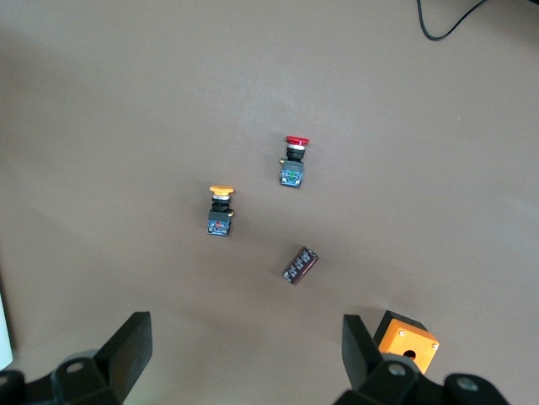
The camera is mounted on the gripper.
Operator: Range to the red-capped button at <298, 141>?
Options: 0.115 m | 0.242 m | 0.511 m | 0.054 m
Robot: 0.511 m
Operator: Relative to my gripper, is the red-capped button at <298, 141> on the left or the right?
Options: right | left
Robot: right
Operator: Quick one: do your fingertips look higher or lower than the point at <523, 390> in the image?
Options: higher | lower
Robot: higher
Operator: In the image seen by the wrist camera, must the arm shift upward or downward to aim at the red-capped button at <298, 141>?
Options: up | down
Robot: up
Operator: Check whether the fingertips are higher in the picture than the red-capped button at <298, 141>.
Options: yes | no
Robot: no
